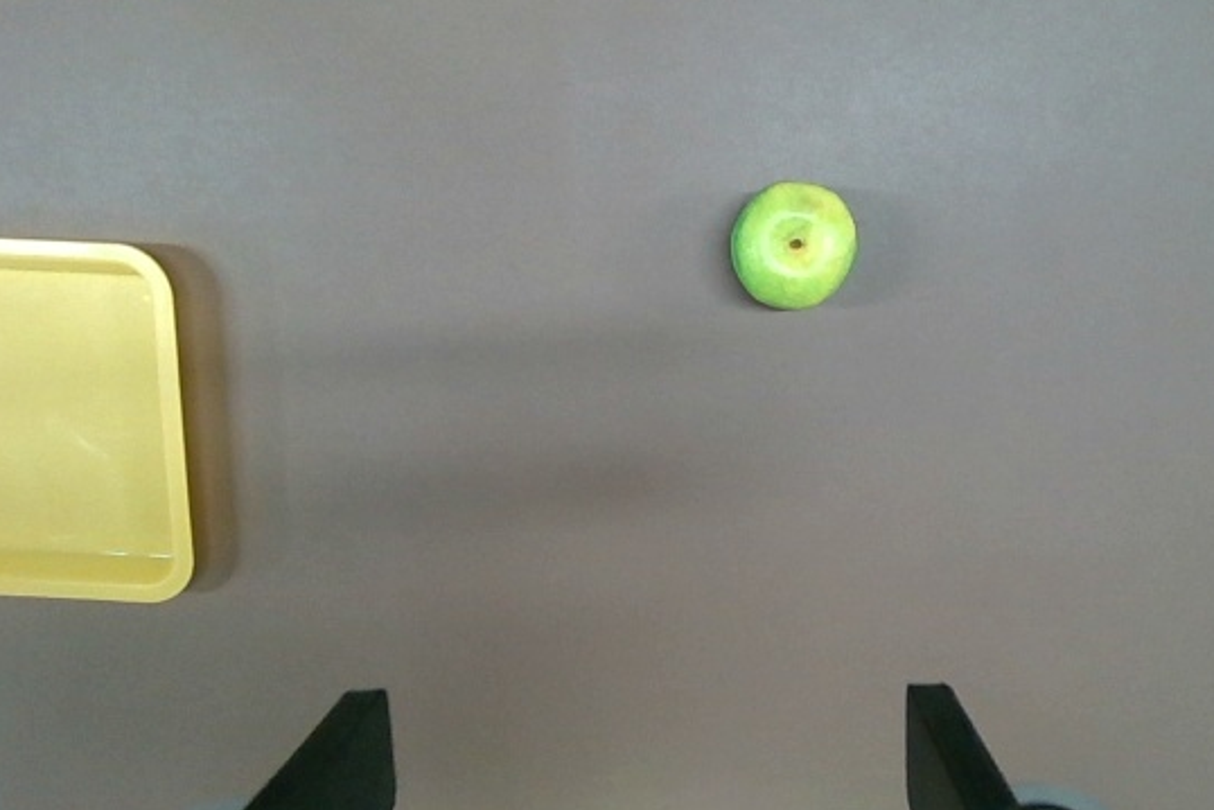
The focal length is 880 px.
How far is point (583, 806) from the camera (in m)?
0.698
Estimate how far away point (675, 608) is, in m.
0.660
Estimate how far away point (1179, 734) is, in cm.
66.1
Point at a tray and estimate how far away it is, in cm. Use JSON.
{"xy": [170, 425], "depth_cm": 61.5}
